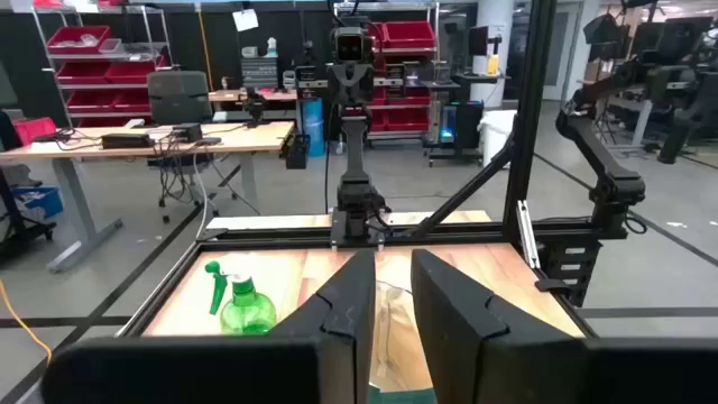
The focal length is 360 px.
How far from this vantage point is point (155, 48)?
4467 mm

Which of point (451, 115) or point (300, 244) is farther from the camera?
point (451, 115)

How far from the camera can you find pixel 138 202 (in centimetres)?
326.1

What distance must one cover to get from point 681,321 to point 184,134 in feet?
9.296

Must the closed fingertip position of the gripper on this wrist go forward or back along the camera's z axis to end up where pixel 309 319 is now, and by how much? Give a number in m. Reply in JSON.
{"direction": "back", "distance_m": 0.044}

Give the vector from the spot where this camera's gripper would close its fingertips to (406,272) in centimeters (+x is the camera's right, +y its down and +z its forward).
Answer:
(8.2, 11.8, 64.0)

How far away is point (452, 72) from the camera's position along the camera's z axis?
13.241 ft

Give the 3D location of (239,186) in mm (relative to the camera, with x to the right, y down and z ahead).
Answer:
(-1106, -169, 3278)

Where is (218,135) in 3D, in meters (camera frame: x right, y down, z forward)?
(-0.916, -0.448, 2.307)

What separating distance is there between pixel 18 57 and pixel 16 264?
10.885 ft

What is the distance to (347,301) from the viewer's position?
0.237 ft

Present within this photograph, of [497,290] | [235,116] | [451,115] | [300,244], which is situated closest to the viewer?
[497,290]

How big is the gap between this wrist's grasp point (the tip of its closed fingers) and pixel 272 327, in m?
0.494

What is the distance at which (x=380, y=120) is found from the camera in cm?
455.3

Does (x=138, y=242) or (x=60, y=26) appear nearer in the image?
(x=138, y=242)

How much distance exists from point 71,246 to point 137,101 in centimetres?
233.4

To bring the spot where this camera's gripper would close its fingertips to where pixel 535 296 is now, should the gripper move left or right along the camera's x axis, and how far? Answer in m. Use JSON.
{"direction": "right", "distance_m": 0.311}

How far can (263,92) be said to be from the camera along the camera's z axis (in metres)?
4.096

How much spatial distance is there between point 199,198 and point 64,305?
4.378ft

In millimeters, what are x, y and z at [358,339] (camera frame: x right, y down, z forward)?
(-1, 25, 67)

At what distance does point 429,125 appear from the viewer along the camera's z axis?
4.377m

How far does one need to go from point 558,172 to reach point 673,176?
115.2 centimetres

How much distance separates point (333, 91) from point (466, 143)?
3669 millimetres

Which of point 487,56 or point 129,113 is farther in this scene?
point 129,113

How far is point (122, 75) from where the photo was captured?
4.139 meters

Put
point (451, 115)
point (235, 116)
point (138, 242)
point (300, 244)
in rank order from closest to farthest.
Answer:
1. point (300, 244)
2. point (138, 242)
3. point (235, 116)
4. point (451, 115)

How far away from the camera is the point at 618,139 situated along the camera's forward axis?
15.949 feet
